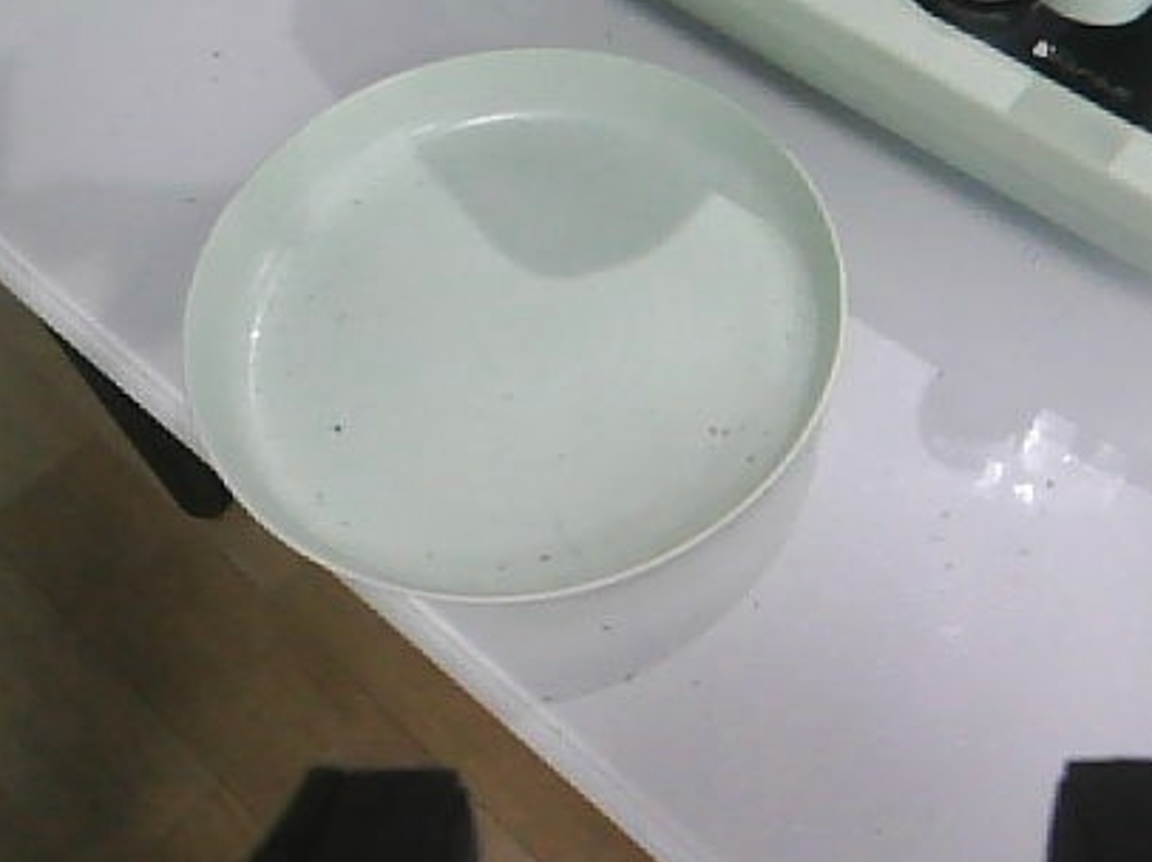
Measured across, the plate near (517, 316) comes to 18.5 cm.
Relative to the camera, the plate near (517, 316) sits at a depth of 41.0 cm.
